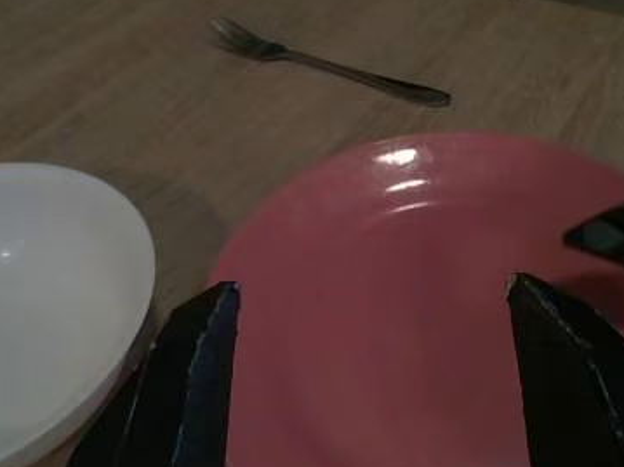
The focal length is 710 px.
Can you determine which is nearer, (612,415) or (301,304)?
(612,415)

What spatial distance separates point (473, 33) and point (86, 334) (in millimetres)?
325

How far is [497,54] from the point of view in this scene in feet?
1.50

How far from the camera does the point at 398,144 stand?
0.37 m

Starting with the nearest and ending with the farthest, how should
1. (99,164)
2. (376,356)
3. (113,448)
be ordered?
(113,448), (376,356), (99,164)

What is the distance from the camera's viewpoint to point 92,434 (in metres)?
0.08

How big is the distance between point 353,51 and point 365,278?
0.681ft

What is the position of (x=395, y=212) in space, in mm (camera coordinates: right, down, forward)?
(42, -11, 357)

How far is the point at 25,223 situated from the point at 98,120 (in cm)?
12.1

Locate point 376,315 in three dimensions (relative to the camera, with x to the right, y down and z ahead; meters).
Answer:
(0.028, 0.036, 0.313)

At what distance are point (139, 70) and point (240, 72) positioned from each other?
0.07 m

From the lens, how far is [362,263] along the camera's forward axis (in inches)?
13.16

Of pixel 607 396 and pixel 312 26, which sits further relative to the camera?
pixel 312 26

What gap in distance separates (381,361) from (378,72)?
0.738ft

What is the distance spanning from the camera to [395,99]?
16.94 inches

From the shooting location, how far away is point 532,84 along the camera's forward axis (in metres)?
0.43

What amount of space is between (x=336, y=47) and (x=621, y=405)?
1.412 feet

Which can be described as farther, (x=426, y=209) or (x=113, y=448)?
(x=426, y=209)

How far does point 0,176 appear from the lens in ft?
1.10

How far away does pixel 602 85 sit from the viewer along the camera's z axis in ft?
1.39

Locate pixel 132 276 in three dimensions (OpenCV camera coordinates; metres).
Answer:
(-0.077, 0.018, 0.303)

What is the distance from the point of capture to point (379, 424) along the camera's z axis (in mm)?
277

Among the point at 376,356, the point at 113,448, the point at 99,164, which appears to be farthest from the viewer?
the point at 99,164
